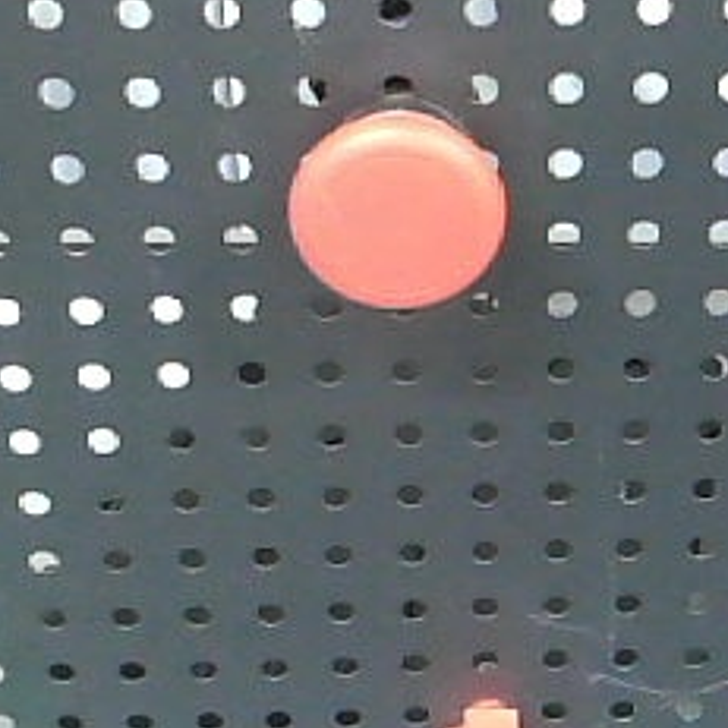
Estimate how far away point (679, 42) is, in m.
0.285
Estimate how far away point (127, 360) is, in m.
0.313
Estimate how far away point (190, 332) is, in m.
0.311
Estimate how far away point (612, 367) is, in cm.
31.7
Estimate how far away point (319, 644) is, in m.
0.349
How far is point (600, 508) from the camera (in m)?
0.333
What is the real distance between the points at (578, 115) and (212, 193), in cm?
7.2
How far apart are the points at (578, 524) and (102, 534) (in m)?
0.103
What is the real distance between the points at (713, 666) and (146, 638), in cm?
12.9
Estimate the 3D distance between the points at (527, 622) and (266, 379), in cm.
8.5
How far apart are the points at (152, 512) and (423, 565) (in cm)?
6.0
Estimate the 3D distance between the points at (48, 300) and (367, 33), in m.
0.086
